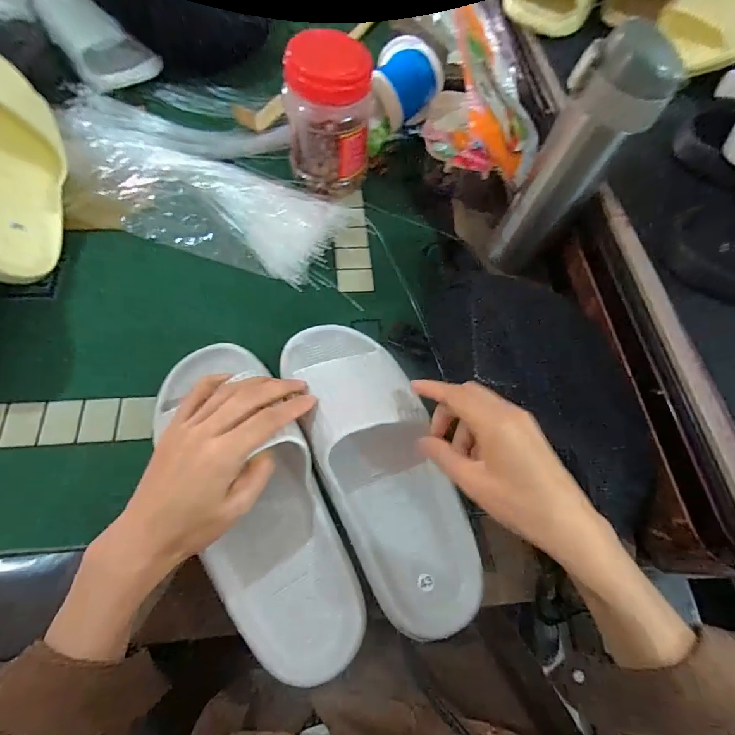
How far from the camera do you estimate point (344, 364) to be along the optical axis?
362mm

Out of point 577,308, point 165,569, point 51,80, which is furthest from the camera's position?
point 51,80

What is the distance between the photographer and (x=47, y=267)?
16.54 inches

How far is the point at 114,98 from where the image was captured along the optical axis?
549mm

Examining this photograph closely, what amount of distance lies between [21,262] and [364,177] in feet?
1.200

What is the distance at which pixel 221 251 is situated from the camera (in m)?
0.444

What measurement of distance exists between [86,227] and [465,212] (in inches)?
16.69

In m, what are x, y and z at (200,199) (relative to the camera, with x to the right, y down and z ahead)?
(-0.190, -0.191, 0.471)

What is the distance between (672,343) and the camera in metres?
0.332

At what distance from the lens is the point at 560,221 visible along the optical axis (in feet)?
1.374

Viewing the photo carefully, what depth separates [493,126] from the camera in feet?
1.204

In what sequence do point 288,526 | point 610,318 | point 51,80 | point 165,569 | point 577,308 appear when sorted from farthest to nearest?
point 51,80, point 577,308, point 610,318, point 288,526, point 165,569

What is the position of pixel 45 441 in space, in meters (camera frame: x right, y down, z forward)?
(-0.277, 0.064, 0.356)

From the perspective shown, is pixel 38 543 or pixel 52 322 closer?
pixel 38 543

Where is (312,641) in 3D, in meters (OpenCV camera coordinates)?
(-0.039, 0.194, 0.293)

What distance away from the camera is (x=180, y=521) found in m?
0.261

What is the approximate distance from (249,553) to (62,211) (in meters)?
0.405

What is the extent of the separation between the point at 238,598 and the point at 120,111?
594 mm

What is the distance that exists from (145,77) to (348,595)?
2.276ft

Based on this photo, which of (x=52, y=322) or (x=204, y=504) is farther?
(x=52, y=322)

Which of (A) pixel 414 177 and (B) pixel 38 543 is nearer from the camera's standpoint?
(B) pixel 38 543

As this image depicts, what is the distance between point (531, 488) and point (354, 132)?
0.392 metres

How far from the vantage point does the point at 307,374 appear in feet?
1.161
